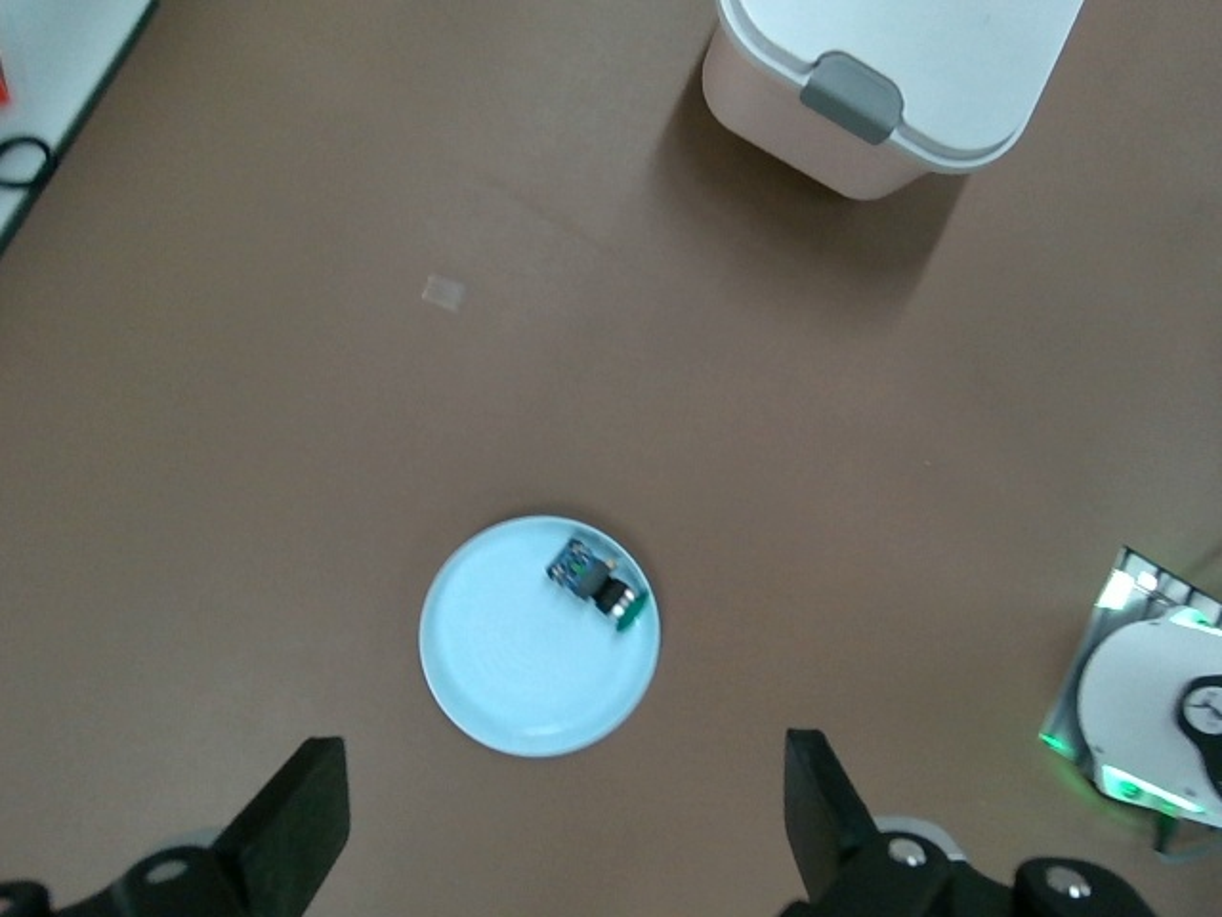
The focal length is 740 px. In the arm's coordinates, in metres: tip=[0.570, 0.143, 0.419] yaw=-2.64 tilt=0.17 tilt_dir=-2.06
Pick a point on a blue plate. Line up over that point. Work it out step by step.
Blue plate: pixel (516, 669)
Going straight down, the gripper lands at: (529, 549)
Error right in the picture ≈ -0.012 m
Error up in the picture ≈ -0.094 m
Picture right, in the arm's axes = (cos(yaw), sin(yaw)) = (cos(-2.64), sin(-2.64)) = (-0.877, -0.481)
Picture up, in the arm's axes = (-sin(yaw), cos(yaw)) = (0.481, -0.877)
Move = error right · picture right + error up · picture up = -0.012 · (-0.877, -0.481) + (-0.094) · (0.481, -0.877) = (-0.035, 0.088) m
Goal = tip + move = (0.570, 0.143) + (-0.035, 0.088) = (0.535, 0.231) m
Length of the move = √((-0.035)² + 0.088²) = 0.095 m
Already lined up (within 0.02 m)? 0.095 ≥ 0.02, so no
